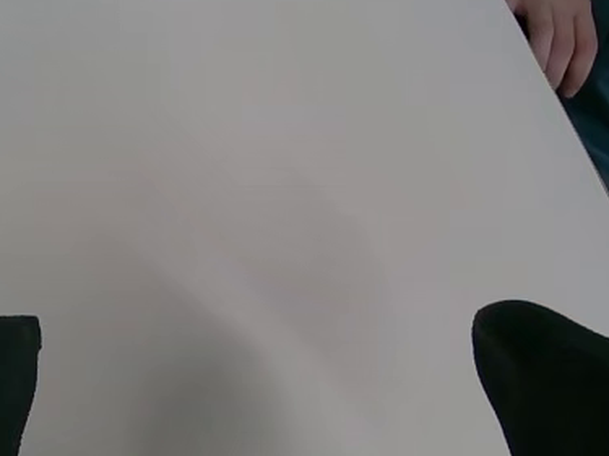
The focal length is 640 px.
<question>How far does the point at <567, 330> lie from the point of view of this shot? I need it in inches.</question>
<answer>Around 3.3 inches</answer>
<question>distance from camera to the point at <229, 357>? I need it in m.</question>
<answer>Around 0.138 meters</answer>
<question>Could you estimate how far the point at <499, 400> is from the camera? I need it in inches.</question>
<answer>Around 3.8 inches</answer>
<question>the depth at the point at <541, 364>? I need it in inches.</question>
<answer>Around 3.3 inches</answer>
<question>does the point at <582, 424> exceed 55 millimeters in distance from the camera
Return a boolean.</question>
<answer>True</answer>
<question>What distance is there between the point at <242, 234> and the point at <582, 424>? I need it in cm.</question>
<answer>Around 9.7 centimeters</answer>
